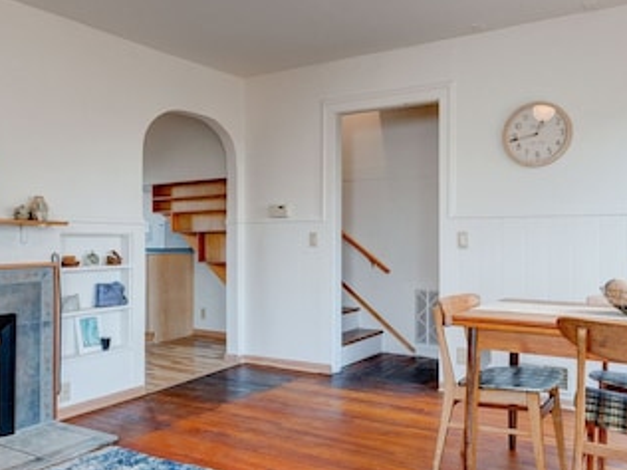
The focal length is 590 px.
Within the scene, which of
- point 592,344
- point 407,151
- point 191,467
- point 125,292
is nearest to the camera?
point 592,344

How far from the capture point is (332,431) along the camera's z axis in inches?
139

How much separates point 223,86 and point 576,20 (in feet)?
9.52

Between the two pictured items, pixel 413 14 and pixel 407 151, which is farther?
pixel 407 151

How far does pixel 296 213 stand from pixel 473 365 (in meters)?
2.82

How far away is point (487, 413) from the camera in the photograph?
12.7 feet

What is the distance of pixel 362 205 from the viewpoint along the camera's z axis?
616cm

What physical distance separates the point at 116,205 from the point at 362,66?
7.54 feet

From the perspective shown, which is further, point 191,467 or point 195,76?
point 195,76

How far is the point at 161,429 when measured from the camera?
3.56m

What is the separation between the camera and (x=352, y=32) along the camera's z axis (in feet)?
14.1

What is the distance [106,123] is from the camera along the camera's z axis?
4159mm

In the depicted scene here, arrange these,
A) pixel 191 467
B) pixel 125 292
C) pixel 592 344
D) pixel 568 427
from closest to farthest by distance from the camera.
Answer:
pixel 592 344, pixel 191 467, pixel 568 427, pixel 125 292

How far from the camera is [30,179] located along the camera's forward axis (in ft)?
12.0

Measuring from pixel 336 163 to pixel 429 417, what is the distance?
2.27m

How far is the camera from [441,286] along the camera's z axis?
14.7 ft

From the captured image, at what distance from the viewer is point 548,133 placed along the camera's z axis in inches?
163

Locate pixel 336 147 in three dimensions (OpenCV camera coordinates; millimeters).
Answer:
(191, -762, 5087)

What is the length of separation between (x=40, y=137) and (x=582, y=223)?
3633mm

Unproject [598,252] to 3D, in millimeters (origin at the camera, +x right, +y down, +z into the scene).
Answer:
(1894, 115, 3975)

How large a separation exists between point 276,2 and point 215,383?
289cm

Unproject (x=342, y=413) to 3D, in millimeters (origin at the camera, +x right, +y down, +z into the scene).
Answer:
(183, 1171, 3888)

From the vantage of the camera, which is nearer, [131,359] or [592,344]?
[592,344]
